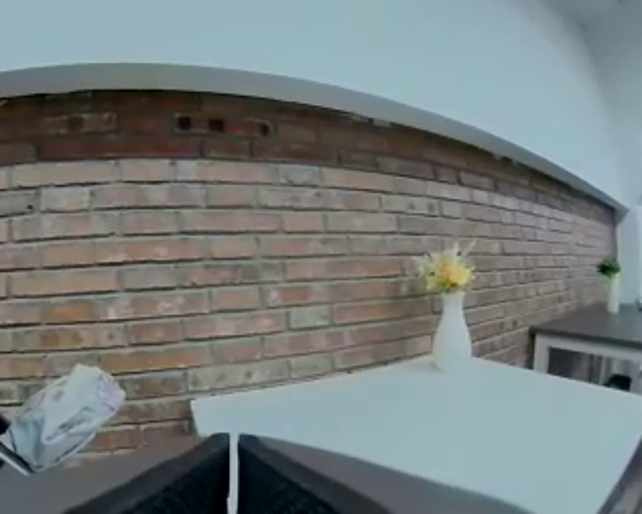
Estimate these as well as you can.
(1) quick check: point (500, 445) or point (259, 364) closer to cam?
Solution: Point (500, 445)
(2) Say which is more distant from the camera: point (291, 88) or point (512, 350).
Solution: Point (512, 350)
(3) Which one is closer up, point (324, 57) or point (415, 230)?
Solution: Point (324, 57)
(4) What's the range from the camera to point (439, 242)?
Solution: ~39.3 in
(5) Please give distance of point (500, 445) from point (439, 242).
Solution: ~26.4 in
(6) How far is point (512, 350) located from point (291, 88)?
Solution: ~49.7 in
